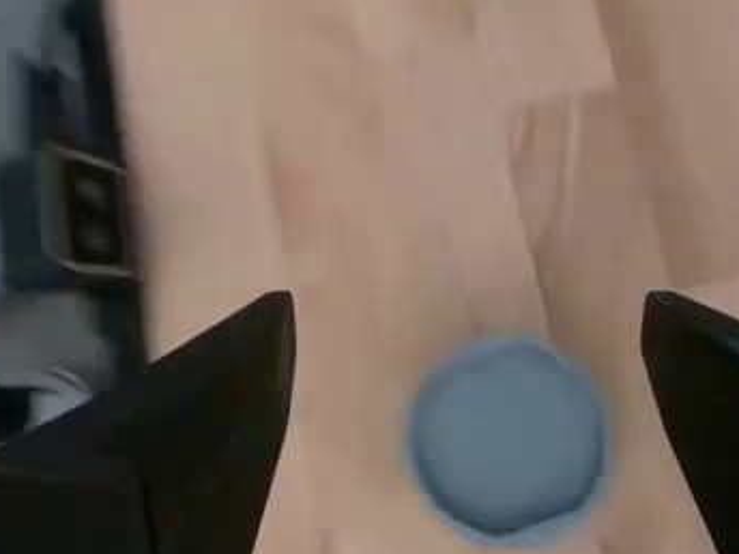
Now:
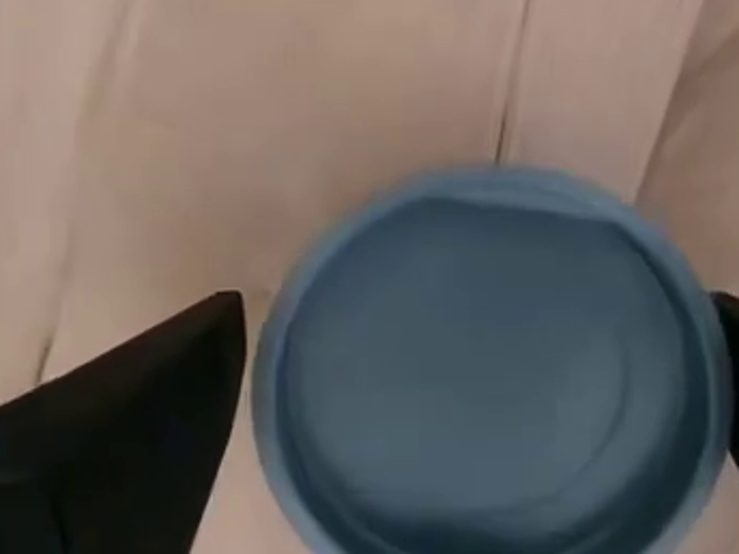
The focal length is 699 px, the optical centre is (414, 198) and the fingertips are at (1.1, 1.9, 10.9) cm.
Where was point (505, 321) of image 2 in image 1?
[506, 402]
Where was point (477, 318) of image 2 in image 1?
[496, 406]
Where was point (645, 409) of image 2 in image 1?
[582, 437]
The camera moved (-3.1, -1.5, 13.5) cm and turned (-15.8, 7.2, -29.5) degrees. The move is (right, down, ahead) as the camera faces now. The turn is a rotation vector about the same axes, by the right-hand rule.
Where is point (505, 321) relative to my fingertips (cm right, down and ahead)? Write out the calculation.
In image 1: (506, 402)
Lens distortion: small
Corrected for the turn = (506, 402) rotated by (15.8, -7.2, 29.5) degrees = (359, 207)
Disparity in x = 359 − 505 = -146 px
Pixels from centre = 359 − 414 = -55 px
Depth = (focal length × move right − pixels from centre × move ahead) / disparity = (699 × (-3.1) − (-55) × 13.5) / (-146) = (-2166.9 − (-742.5)) / (-146) = -1424.4 / (-146) = 9.8 cm
Right of the camera = (x − centre x) × depth / focal length = (505 − 414) × 9.8 / 699 = 1.3 cm
Down from the camera = (y − centre y) × depth / focal length = (321 − 198) × 9.8 / 699 = 1.7 cm
From the fingertips = (right, down, depth) − fingertips = (1.3, 1.7, 9.8) − (1.1, 1.9, 10.9) = (0.2, -0.2, -1.1) cm
If I closed now, would that point be between the fingertips? yes
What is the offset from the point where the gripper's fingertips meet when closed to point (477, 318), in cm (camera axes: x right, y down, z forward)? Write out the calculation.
In image 1: (496, 406)
Lens distortion: small
Corrected for the turn = (496, 406) rotated by (15.8, -7.2, 29.5) degrees = (349, 206)
Disparity in x = 349 − 477 = -128 px
Pixels from centre = 349 − 414 = -65 px
Depth = (focal length × move right − pixels from centre × move ahead) / disparity = (699 × (-3.1) − (-65) × 13.5) / (-128) = (-2166.9 − (-877.5)) / (-128) = -1289.4 / (-128) = 10.1 cm
Right of the camera = (x − centre x) × depth / focal length = (477 − 414) × 10.1 / 699 = 0.9 cm
Down from the camera = (y − centre y) × depth / focal length = (318 − 198) × 10.1 / 699 = 1.7 cm
From the fingertips = (right, down, depth) − fingertips = (0.9, 1.7, 10.1) − (1.1, 1.9, 10.9) = (-0.2, -0.2, -0.8) cm
If I closed now, would that point be between the fingertips? yes
